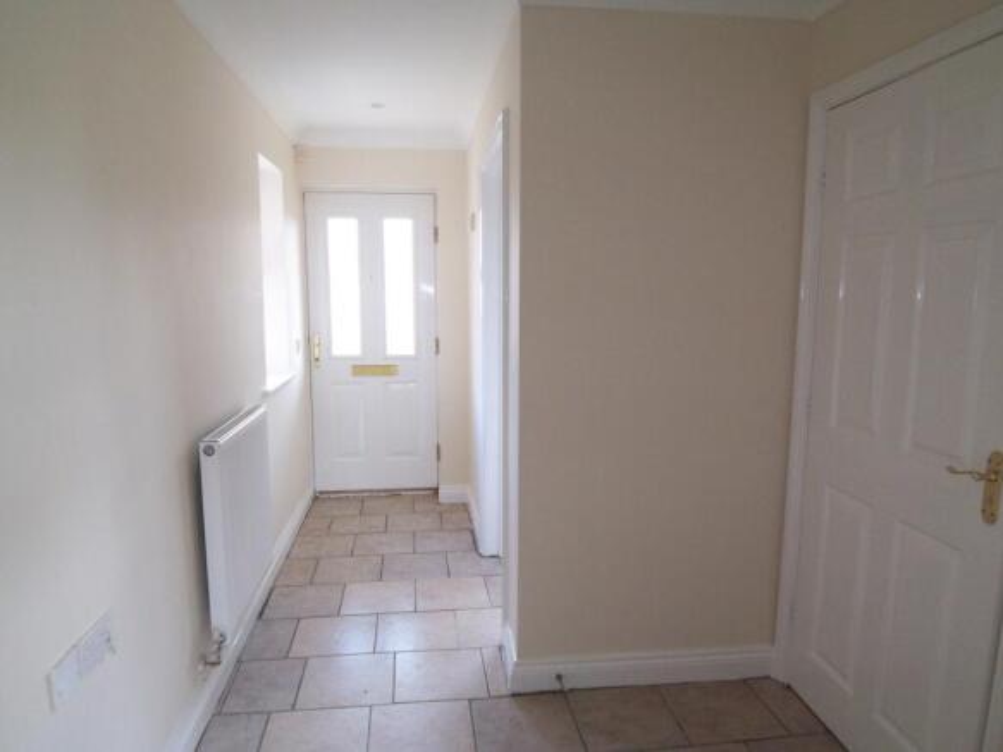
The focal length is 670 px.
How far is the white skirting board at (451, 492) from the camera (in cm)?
443.1
